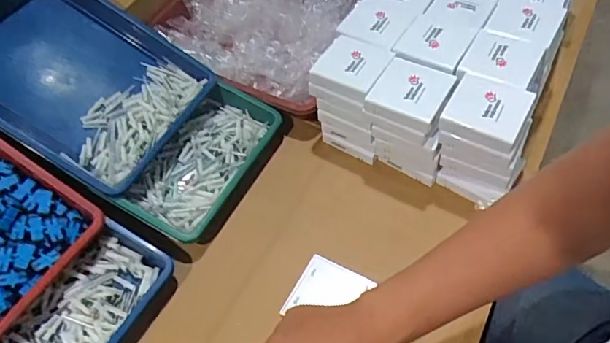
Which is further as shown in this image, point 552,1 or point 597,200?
point 552,1

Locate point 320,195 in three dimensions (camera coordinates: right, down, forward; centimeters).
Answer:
(2.1, 3.2, 64.7)

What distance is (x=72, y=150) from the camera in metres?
0.632

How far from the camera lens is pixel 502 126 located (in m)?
0.544

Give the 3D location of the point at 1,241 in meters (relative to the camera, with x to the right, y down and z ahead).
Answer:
(-0.352, 0.081, 0.556)

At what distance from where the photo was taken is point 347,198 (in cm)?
64.8

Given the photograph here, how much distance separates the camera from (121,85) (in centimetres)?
68.6

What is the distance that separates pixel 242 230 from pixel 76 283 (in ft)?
0.669

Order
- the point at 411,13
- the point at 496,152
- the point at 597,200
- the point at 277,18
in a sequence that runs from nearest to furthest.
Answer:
the point at 597,200
the point at 496,152
the point at 411,13
the point at 277,18

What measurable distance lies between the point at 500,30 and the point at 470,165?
19.3 cm

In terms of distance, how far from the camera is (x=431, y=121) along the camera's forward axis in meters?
0.565

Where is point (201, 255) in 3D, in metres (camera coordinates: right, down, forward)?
(-0.133, 0.108, 0.617)

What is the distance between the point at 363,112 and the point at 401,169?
4.22 inches

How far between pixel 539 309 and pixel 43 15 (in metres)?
0.753

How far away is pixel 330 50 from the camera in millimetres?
640

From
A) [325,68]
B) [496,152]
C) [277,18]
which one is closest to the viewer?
[496,152]

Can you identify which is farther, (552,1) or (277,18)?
(277,18)

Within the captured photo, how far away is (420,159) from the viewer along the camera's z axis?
62.6 centimetres

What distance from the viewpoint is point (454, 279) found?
1.330 feet

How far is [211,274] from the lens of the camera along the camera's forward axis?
61.1 cm

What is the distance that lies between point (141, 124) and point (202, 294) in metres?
0.248

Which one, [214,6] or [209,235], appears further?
[214,6]

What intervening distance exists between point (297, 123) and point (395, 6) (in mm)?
225
